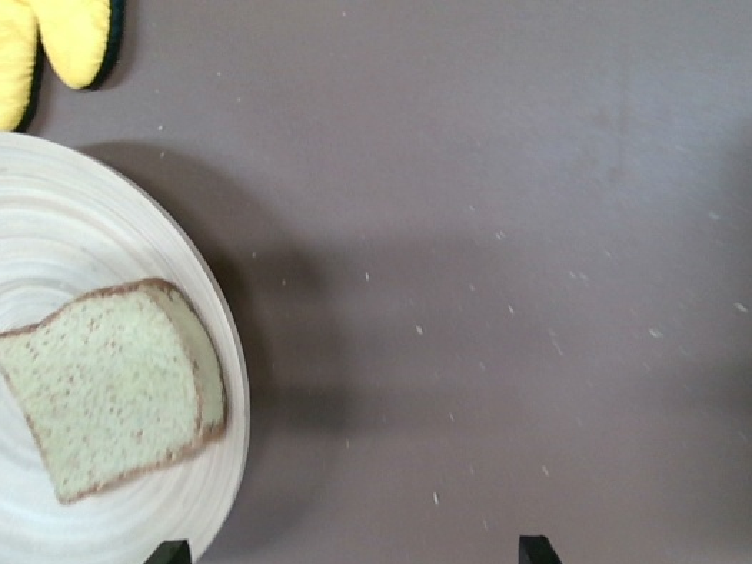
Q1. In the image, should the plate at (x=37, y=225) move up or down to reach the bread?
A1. down

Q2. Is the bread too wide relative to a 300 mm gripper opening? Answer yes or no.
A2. no

